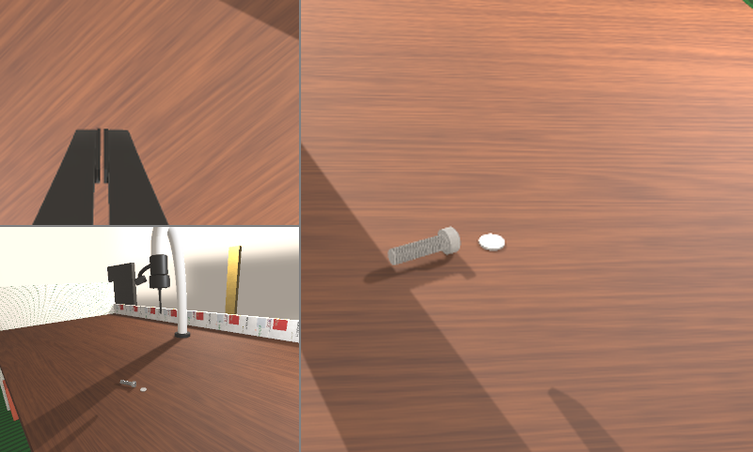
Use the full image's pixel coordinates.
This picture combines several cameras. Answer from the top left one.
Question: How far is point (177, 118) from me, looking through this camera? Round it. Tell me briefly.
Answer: I'd estimate 0.34 m.

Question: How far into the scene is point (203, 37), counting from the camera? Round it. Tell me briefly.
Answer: Approximately 0.31 m.

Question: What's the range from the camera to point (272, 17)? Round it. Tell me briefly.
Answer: 0.31 m.

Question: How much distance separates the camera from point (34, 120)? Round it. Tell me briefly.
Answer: Point (34, 120) sits about 0.33 m away.

